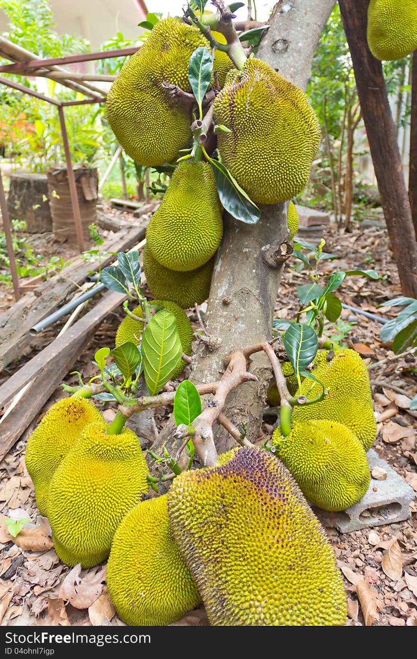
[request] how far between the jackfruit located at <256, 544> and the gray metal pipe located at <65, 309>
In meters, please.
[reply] 1.20 meters.
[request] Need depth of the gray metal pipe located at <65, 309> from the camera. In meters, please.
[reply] 1.95 meters.
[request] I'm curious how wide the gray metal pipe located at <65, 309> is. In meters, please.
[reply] 0.03 meters.
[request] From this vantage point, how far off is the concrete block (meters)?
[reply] 1.41 meters.
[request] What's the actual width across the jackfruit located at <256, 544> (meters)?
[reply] 0.23 meters.
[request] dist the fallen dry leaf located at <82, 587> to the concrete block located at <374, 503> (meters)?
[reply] 0.68 meters.
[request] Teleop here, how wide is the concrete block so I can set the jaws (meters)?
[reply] 0.17 meters.
